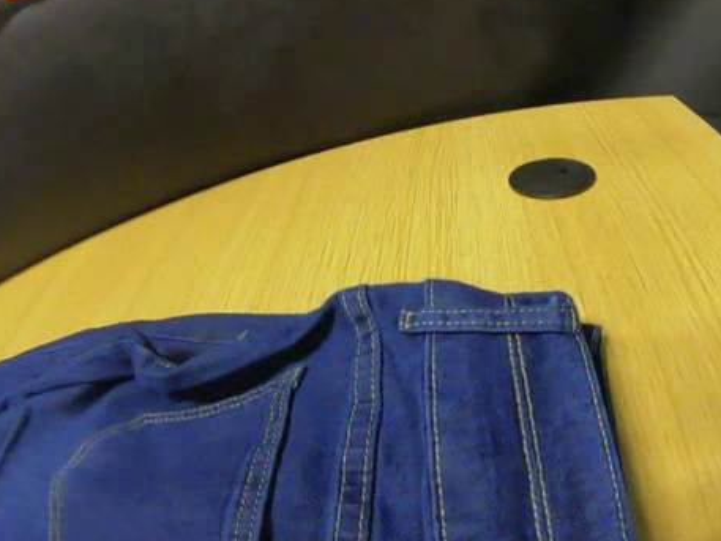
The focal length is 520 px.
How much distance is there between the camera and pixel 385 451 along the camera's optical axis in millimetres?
164

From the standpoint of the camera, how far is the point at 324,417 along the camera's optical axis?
187 millimetres

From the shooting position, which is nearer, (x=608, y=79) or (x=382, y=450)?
(x=382, y=450)

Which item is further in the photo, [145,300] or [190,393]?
[145,300]

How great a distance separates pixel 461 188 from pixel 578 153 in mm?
90

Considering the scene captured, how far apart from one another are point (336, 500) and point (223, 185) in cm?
41.0

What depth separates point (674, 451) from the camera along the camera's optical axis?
139 millimetres

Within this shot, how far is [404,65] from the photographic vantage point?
0.414m

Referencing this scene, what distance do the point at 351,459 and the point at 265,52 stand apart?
1.280 ft

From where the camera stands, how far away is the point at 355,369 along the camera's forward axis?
7.84 inches

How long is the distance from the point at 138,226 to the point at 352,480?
438 mm

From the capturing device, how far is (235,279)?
33.2 centimetres

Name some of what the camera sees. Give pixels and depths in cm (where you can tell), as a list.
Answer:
- back pocket [168, 489]: 19.0 cm
- jeans [434, 466]
- waistband [560, 529]: 12.3 cm

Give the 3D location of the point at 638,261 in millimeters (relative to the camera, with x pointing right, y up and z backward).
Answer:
(135, 10, -223)

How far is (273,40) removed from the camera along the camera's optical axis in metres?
0.398

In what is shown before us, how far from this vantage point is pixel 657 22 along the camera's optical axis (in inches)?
13.91

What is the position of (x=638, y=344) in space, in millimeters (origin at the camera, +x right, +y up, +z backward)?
(113, -32, -183)

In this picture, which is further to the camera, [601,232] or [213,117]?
[213,117]
